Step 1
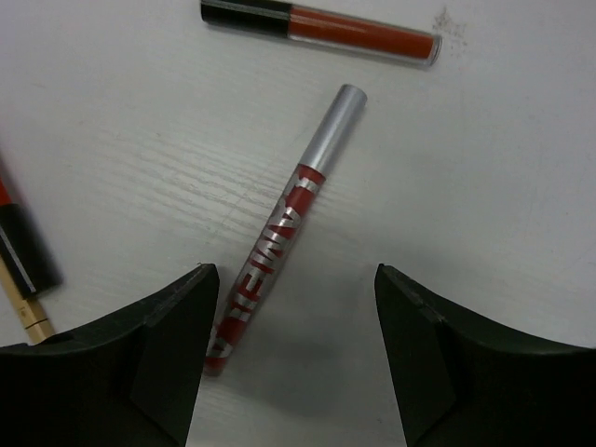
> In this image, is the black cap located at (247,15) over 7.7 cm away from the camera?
Yes
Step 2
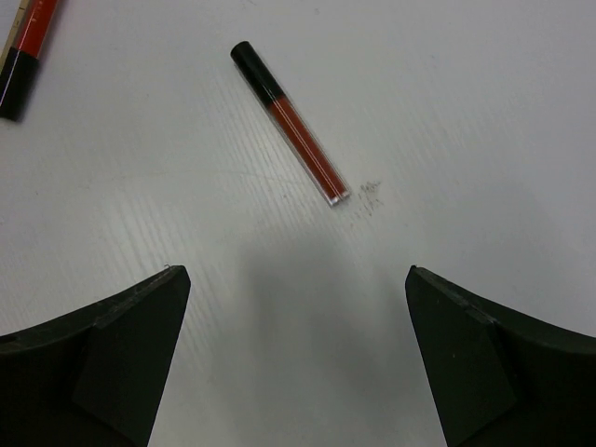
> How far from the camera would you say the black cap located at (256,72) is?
~19.8 cm
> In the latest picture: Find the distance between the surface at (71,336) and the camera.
~7.7 cm
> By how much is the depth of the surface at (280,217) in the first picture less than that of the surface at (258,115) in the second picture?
5.8 cm
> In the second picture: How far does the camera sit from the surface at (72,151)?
~20.7 cm
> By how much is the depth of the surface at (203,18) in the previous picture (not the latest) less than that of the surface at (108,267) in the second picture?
4.7 cm
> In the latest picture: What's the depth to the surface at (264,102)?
~20.0 cm
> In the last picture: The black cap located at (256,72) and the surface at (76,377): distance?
~16.9 cm
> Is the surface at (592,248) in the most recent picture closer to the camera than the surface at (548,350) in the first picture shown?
No
